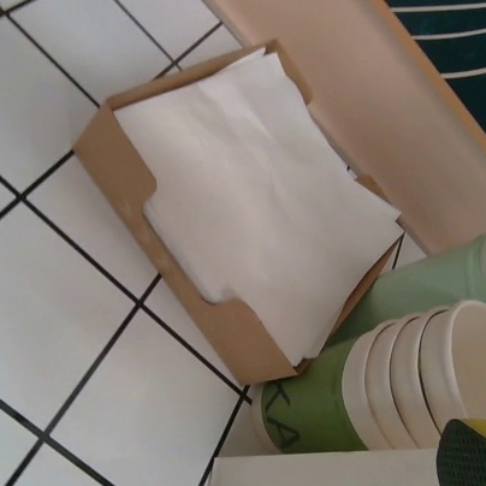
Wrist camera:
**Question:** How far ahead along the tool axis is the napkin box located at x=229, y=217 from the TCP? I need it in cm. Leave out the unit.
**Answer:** 24.2

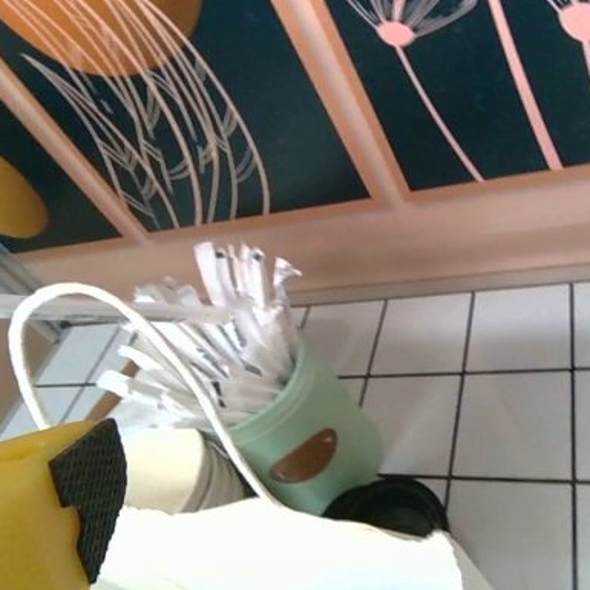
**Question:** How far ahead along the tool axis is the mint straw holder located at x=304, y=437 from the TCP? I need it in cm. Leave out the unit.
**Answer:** 26.3

